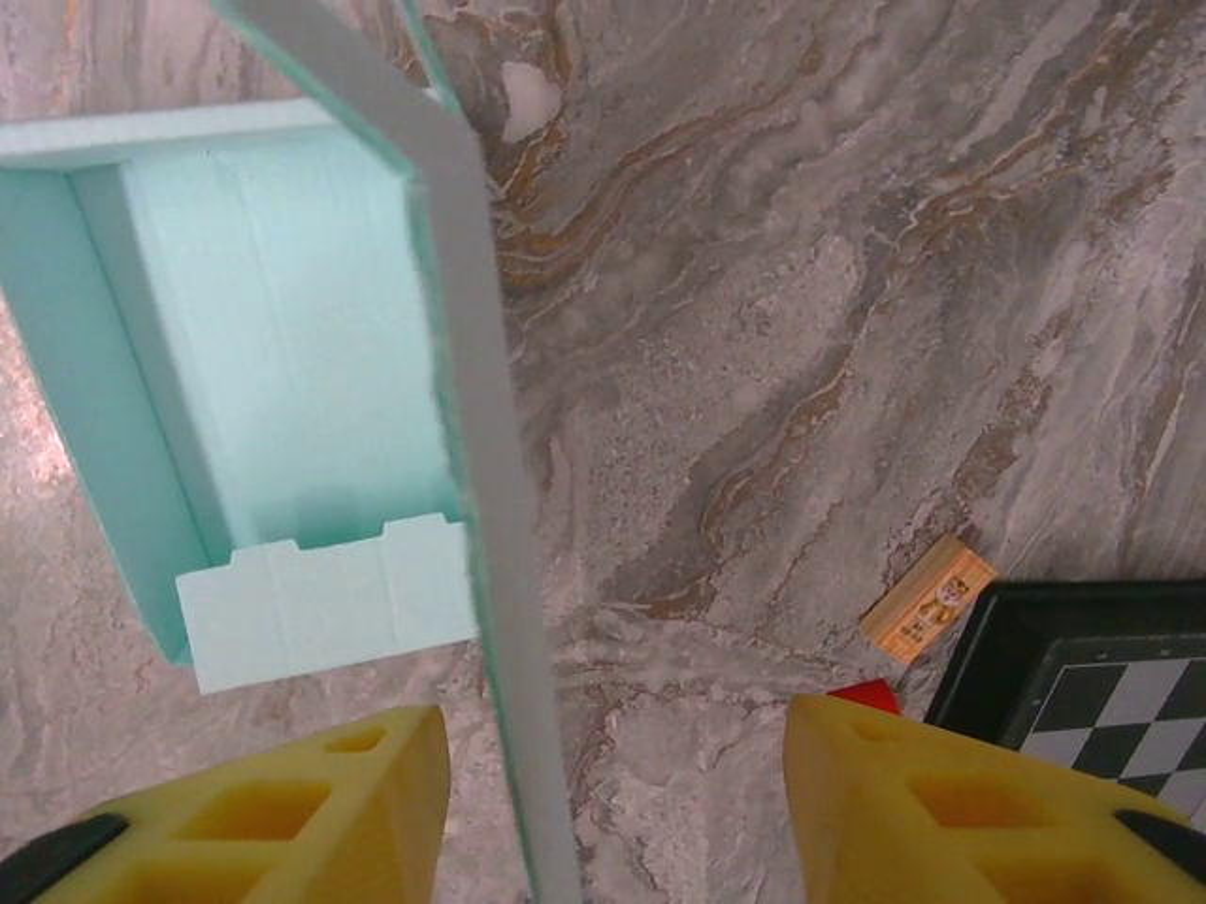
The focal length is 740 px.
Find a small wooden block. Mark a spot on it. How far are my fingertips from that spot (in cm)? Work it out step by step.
Where the fingertips would meet: at (613, 731), depth ≈ 9.3 cm
Small wooden block: at (948, 579), depth ≈ 32.6 cm
Forward = object depth − fingertip depth = 32.6 − 9.3 = 23.3 cm
Right of the fingertips ≈ 15.2 cm
Down from the fingertips ≈ 2.1 cm
Total distance = √(forward² + right² + down²) = √(23.3² + 15.2² + 2.1²) = 27.9 cm
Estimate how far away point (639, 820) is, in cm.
36.6
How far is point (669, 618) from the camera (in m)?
0.314
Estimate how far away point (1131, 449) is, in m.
0.341
